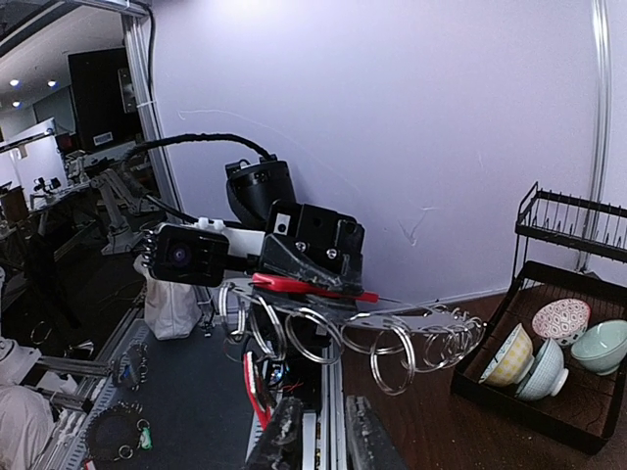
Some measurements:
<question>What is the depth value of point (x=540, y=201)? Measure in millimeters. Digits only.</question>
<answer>632</answer>
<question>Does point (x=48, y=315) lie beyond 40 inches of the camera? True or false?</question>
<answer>True.</answer>
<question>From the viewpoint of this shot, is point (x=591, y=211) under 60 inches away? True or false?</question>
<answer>True.</answer>
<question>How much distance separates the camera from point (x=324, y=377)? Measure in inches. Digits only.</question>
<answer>23</answer>
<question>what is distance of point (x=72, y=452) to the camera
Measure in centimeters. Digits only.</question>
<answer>42</answer>
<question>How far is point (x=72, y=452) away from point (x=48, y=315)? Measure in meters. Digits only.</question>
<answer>1.82</answer>
